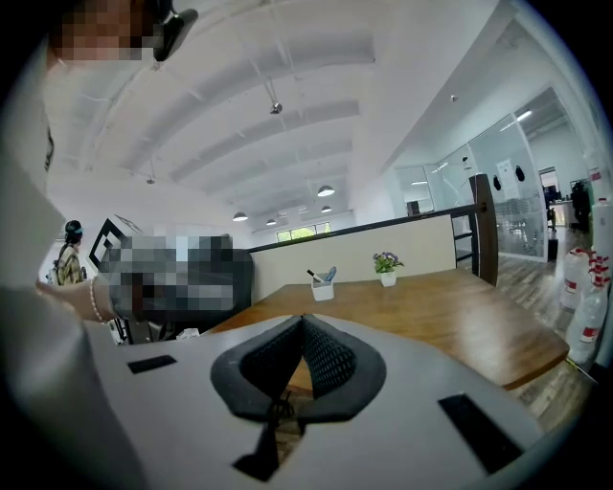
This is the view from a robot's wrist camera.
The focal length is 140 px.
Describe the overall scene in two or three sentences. A fisheye view shows a bright indoor space with a white ceiling, hanging lamps and a glass-walled room on the right. A wooden table stands beside a low partition, holding a potted plant and a small white container. Black gripper jaws are in the foreground, and a person stands in the background on the left.
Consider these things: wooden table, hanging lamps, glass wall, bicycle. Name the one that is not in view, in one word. Bicycle
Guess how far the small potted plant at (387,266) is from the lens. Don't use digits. Fifty-four centimetres.
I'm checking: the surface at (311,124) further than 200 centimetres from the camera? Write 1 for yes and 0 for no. 1
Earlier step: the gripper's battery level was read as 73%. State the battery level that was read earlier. 73%
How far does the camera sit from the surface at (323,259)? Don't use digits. Ninety centimetres.
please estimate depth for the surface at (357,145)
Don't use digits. Three hundred forty-two centimetres.
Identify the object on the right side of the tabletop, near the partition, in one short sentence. It is a small plant with purple flowers in a white pot.
